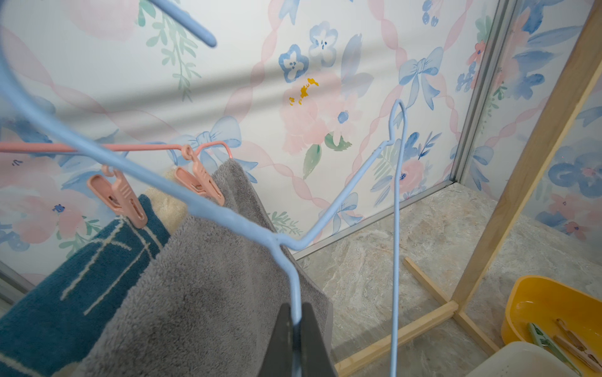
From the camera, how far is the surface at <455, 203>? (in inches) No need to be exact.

Along the camera's viewing axis, the surface at <455, 203> is 28 in out.

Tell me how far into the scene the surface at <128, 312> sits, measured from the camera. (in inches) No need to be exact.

From the viewpoint of this photo, the surface at <128, 312> is 5 in away.

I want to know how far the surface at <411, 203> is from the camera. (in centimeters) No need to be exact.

The depth of the surface at <411, 203> is 73 cm.

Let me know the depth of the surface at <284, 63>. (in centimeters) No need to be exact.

From the lens, the surface at <284, 63> is about 41 cm away.

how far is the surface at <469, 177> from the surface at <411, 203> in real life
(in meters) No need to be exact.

Measured point to point, the surface at <411, 203> and the surface at <469, 177> are 0.27 m apart.

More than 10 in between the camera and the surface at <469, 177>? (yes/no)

yes

